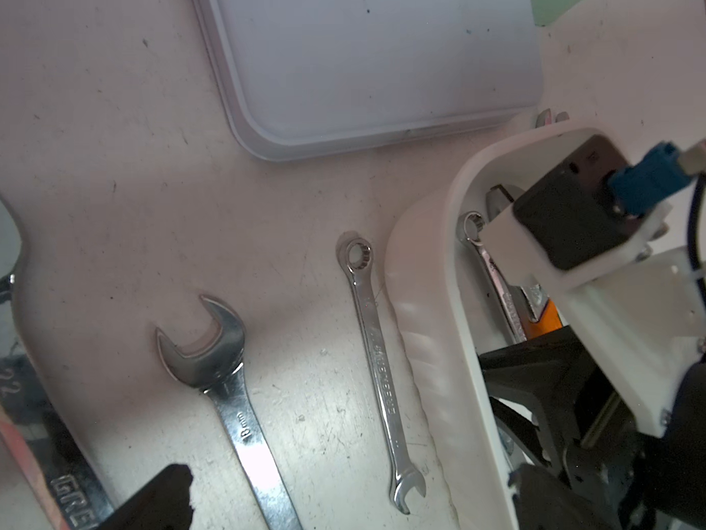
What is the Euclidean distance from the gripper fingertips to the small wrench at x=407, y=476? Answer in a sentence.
Measured from the fingertips, the small wrench at x=407, y=476 is 11.8 centimetres away.
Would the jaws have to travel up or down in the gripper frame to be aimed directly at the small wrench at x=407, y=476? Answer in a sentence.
In the gripper frame, the vertical direction toward the small wrench at x=407, y=476 is down.
